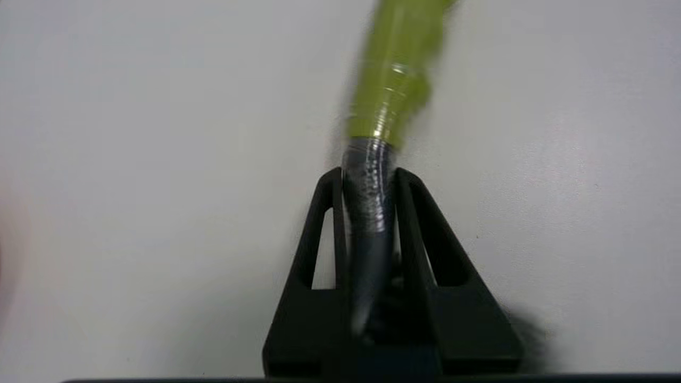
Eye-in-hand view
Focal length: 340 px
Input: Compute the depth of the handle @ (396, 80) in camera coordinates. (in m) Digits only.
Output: 0.117
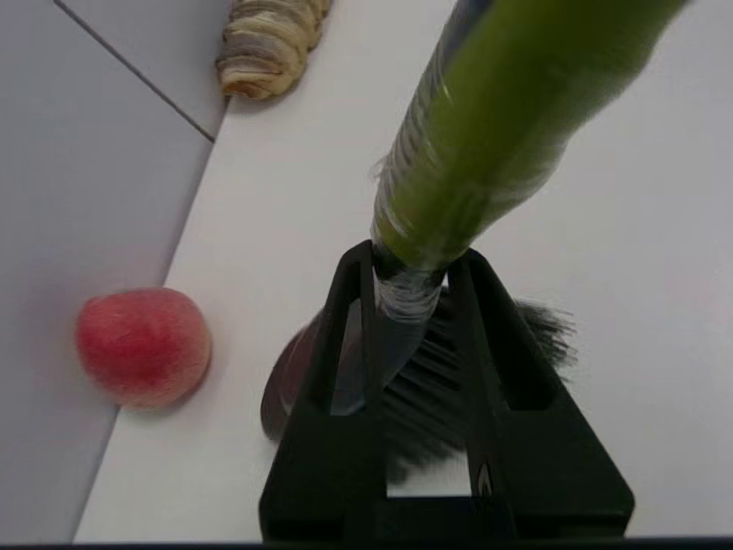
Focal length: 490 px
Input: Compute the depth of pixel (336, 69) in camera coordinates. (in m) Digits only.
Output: 0.376
